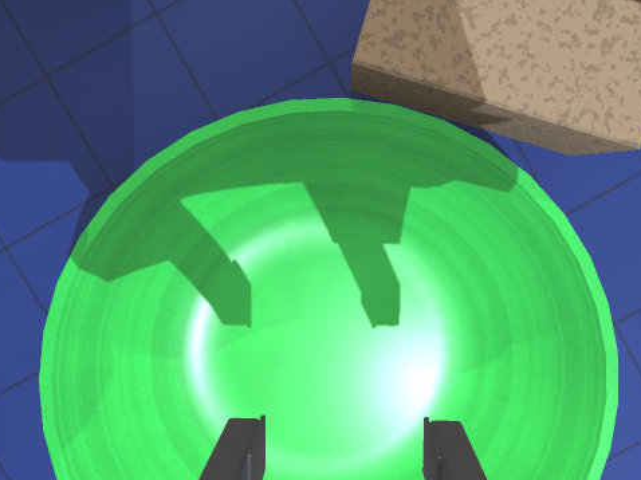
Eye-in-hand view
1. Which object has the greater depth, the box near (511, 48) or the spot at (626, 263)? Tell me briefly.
The more distant is the spot at (626, 263).
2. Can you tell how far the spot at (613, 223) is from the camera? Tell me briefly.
I'd estimate 15.5 cm.
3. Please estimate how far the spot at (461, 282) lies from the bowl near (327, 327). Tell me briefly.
They're about 4.2 cm apart.
